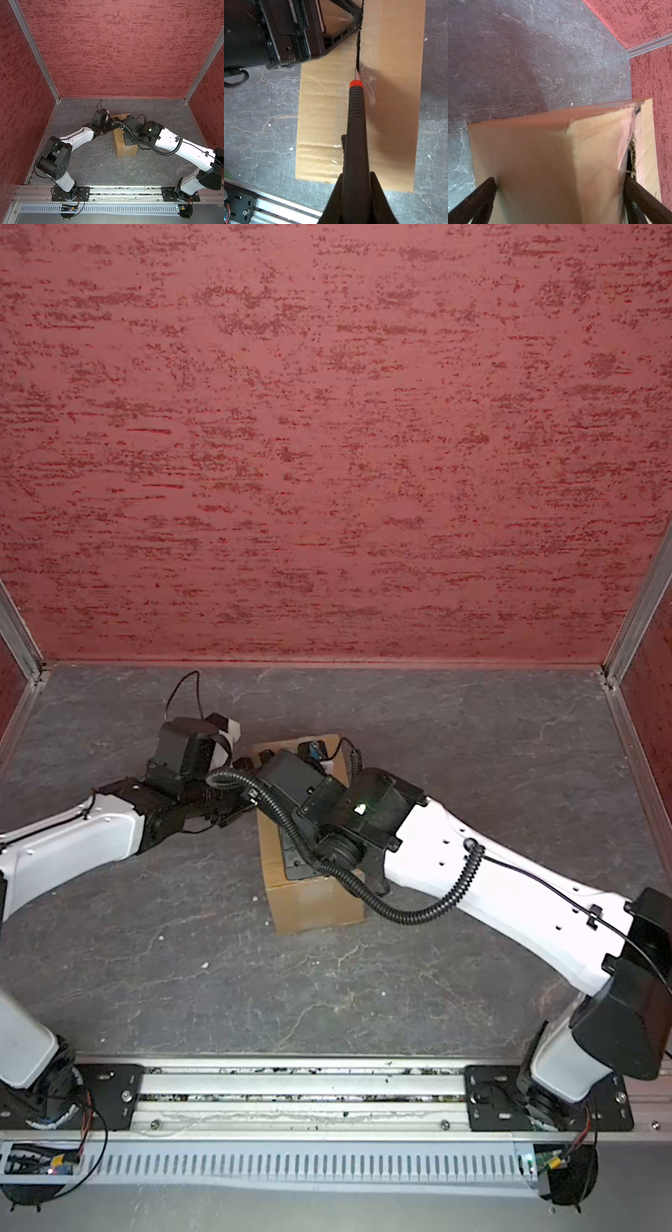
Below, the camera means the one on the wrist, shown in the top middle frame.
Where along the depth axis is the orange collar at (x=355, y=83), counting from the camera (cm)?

Roughly 10.6cm from the viewpoint.

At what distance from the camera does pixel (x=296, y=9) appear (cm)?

Approximately 10.4cm.

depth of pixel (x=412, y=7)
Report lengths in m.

Depth: 0.117m.

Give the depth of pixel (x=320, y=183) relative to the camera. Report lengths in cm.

About 31.7cm from the camera.

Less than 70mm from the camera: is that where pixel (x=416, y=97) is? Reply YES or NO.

NO

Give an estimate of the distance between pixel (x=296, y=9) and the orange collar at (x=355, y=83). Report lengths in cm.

Somewhere around 7.2cm.

